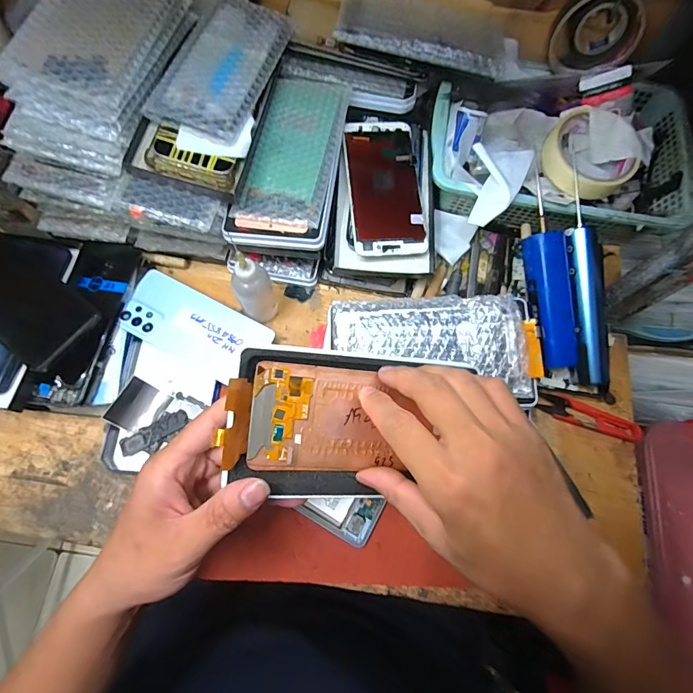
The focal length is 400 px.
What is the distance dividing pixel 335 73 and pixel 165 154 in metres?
0.198

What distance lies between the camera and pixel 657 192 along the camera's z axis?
43.4cm

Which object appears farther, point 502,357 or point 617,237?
point 617,237

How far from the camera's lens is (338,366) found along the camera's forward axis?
277 mm

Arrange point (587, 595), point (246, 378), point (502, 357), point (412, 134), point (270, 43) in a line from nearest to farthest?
point (587, 595)
point (246, 378)
point (502, 357)
point (270, 43)
point (412, 134)

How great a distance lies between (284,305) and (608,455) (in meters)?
0.362

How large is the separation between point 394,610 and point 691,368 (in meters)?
0.465

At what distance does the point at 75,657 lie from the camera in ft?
0.821

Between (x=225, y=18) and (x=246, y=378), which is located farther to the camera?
(x=225, y=18)

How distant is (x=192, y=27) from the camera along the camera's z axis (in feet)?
1.249

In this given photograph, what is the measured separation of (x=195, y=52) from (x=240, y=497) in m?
0.395

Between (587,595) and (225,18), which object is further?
(225,18)

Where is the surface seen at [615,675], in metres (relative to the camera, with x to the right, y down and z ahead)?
(0.134, 0.165, 0.198)

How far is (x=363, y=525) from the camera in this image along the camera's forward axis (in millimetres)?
357

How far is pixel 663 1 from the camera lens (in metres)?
0.375

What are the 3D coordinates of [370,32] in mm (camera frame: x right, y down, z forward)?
(23, -295, 372)

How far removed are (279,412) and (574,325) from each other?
30.1 cm

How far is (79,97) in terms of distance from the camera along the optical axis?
318 mm

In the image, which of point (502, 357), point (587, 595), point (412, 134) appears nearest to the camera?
point (587, 595)

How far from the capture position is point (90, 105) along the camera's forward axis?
321mm

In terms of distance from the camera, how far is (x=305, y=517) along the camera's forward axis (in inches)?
14.00

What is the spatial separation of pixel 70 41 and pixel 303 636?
571 millimetres

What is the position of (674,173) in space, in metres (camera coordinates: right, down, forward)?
(0.346, -0.182, 0.418)
